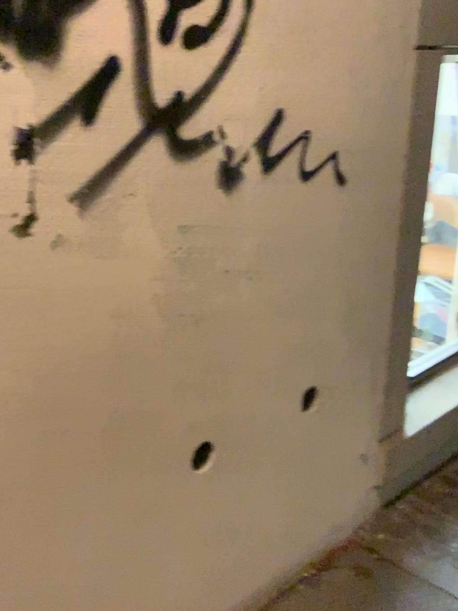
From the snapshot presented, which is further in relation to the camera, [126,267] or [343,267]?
[343,267]

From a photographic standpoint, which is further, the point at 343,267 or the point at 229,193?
the point at 343,267

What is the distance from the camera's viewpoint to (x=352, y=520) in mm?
2234

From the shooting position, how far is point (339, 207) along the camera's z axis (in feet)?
5.88

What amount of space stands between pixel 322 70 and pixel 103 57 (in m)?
0.63

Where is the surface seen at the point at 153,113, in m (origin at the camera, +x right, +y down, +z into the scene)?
(-0.14, -0.34, 1.26)

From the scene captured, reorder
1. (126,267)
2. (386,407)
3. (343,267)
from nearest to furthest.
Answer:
1. (126,267)
2. (343,267)
3. (386,407)

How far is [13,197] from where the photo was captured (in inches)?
42.6

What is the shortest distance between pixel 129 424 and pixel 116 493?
15 centimetres

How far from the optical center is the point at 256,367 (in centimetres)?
169

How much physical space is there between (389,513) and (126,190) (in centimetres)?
154

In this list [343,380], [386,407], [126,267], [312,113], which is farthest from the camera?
[386,407]

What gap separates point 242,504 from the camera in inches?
70.0

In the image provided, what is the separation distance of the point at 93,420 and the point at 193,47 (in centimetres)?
72

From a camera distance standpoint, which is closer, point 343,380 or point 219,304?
point 219,304

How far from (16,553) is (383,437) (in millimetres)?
1321

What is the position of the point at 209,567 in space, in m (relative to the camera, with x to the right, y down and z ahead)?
(-0.05, 0.63, 1.73)

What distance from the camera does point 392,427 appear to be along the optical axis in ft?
7.46

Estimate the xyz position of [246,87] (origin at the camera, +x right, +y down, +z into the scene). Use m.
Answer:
(0.03, -0.44, 1.43)

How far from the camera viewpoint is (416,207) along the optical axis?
2.08 m

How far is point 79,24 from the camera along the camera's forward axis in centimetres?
110

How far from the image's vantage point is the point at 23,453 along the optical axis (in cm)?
122

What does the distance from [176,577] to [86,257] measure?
2.71 feet
